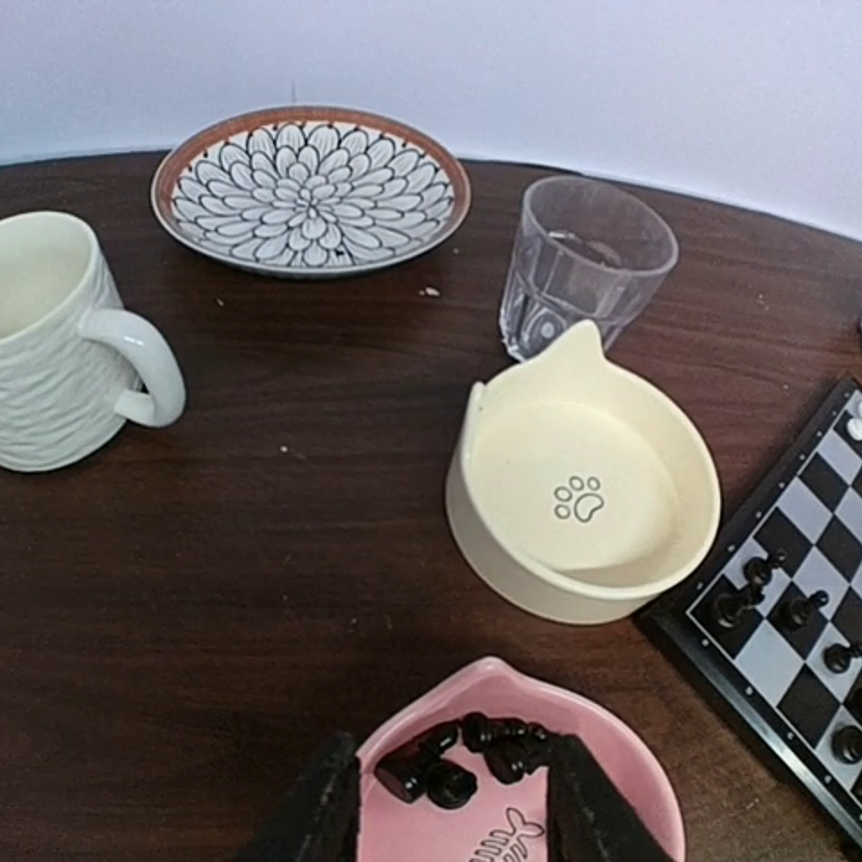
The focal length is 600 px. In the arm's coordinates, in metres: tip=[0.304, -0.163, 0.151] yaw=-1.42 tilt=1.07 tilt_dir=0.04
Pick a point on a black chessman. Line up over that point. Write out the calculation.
Black chessman: at (853, 744)
Going straight down, the gripper lands at: (392, 797)
Gap right in the picture ≈ 0.214 m
Gap up in the picture ≈ 0.005 m
Picture right, in the arm's axes = (cos(yaw), sin(yaw)) = (cos(-1.42), sin(-1.42)) = (0.150, -0.989)
Picture up, in the arm's axes = (-sin(yaw), cos(yaw)) = (0.989, 0.150)
Move = gap right · picture right + gap up · picture up = 0.214 · (0.150, -0.989) + 0.005 · (0.989, 0.150) = (0.037, -0.211) m
Goal = tip + move = (0.304, -0.163) + (0.037, -0.211) = (0.341, -0.374) m
Length of the move = √(0.037² + (-0.211)²) = 0.214 m
Lined up before moving (within 0.02 m)? 0.214 ≥ 0.02, so no
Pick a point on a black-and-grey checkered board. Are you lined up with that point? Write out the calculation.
Black-and-grey checkered board: at (846, 528)
Going straight down, the gripper lands at: (392, 797)
Gap right in the picture ≈ 0.256 m
Gap up in the picture ≈ 0.129 m
Picture right, in the arm's axes = (cos(yaw), sin(yaw)) = (cos(-1.42), sin(-1.42)) = (0.150, -0.989)
Picture up, in the arm's axes = (-sin(yaw), cos(yaw)) = (0.989, 0.150)
Move = gap right · picture right + gap up · picture up = 0.256 · (0.150, -0.989) + 0.129 · (0.989, 0.150) = (0.166, -0.234) m
Goal = tip + move = (0.304, -0.163) + (0.166, -0.234) = (0.470, -0.397) m
Length of the move = √(0.166² + (-0.234)²) = 0.287 m
Lined up (within 0.02 m)? 0.287 ≥ 0.02, so no
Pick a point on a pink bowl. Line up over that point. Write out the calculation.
Pink bowl: at (501, 816)
Going straight down, the gripper lands at: (392, 797)
Gap right in the picture ≈ 0.043 m
Gap up in the picture ≈ -0.006 m
Picture right, in the arm's axes = (cos(yaw), sin(yaw)) = (cos(-1.42), sin(-1.42)) = (0.150, -0.989)
Picture up, in the arm's axes = (-sin(yaw), cos(yaw)) = (0.989, 0.150)
Move = gap right · picture right + gap up · picture up = 0.043 · (0.150, -0.989) + (-0.006) · (0.989, 0.150) = (0.001, -0.043) m
Goal = tip + move = (0.304, -0.163) + (0.001, -0.043) = (0.305, -0.206) m
Length of the move = √(0.001² + (-0.043)²) = 0.043 m
Lined up before moving (within 0.02 m)? 0.043 ≥ 0.02, so no
